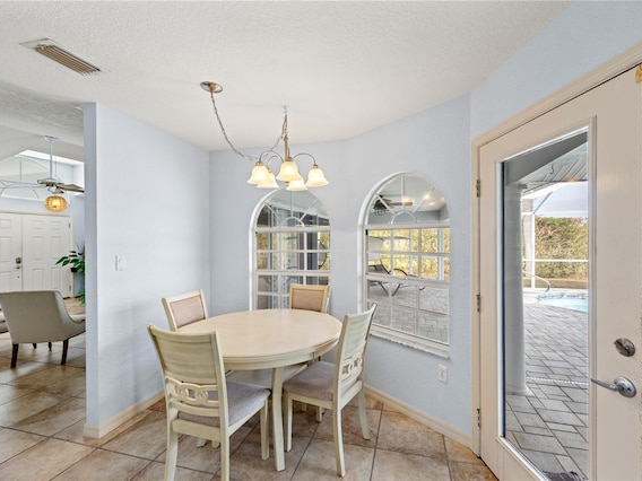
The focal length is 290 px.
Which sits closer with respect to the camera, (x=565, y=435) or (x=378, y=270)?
(x=565, y=435)

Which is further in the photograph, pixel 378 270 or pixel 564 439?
pixel 378 270

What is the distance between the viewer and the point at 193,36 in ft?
4.98

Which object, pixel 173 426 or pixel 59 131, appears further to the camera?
pixel 59 131

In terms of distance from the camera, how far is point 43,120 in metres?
2.75

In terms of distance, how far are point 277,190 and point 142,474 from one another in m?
2.59

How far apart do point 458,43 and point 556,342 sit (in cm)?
161

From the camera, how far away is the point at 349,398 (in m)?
1.98

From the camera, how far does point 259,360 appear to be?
1736 mm

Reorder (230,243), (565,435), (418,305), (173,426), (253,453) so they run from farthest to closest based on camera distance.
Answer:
(230,243)
(418,305)
(253,453)
(173,426)
(565,435)

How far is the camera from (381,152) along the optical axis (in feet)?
8.84

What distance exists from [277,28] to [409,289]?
2.11 m

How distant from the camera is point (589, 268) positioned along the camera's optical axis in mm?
1170

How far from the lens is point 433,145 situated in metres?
2.27

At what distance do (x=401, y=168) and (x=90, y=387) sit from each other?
3.00m

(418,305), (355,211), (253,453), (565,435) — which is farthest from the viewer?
(355,211)

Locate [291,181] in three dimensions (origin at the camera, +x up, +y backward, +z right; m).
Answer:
(0.40, -2.01, -0.20)

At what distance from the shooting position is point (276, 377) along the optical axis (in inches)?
74.8

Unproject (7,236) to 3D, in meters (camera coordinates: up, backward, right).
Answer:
(0.08, -6.12, -6.15)

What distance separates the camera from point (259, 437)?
2.20 meters

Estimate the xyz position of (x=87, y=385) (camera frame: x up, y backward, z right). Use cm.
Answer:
(-110, -232, -176)

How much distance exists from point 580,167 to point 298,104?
182 centimetres

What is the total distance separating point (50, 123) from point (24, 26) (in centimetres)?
169
